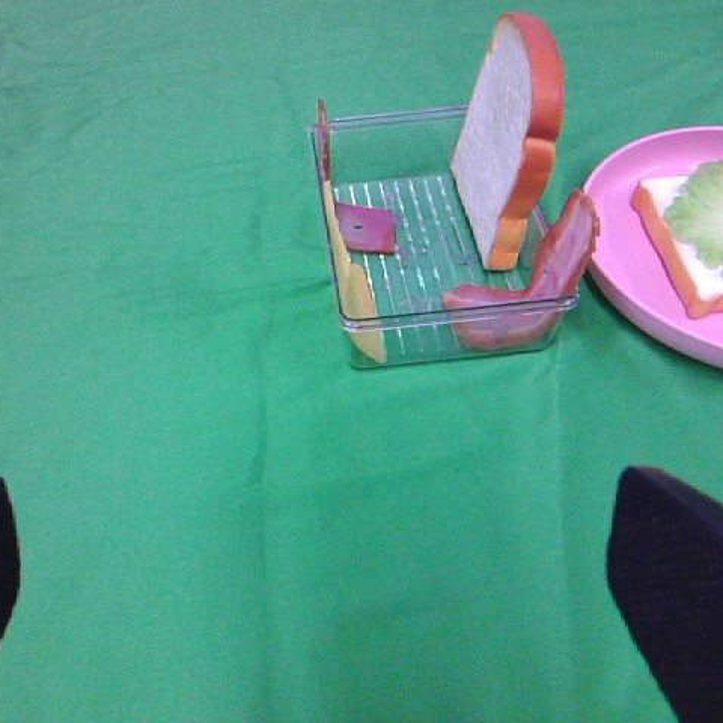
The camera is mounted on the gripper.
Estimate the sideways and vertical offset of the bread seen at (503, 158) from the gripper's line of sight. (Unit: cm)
The offset is 12.0 cm right and 0.9 cm up.
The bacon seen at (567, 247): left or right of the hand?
From what I can see, right.
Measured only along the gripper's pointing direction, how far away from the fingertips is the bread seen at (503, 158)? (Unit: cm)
35.1 cm in the pointing direction.
